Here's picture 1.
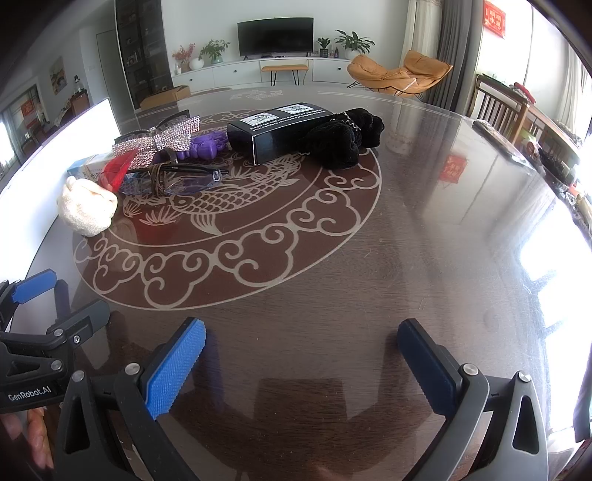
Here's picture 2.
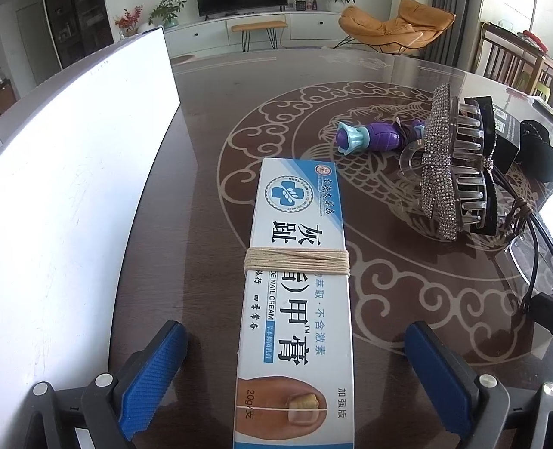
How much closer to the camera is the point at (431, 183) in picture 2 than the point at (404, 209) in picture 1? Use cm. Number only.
5.1
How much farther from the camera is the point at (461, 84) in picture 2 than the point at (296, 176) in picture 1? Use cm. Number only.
14.6
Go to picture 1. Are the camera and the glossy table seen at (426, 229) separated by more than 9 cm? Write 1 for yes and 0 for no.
1
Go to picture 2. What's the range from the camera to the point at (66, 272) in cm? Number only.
9.4
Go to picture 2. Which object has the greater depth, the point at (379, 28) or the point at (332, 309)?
point at (379, 28)
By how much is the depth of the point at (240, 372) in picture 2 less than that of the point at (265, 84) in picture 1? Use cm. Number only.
208.1
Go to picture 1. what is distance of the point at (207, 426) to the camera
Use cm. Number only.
9.2
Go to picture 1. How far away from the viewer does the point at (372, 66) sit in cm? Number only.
143.6
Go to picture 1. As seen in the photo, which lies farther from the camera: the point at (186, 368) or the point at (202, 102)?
point at (202, 102)
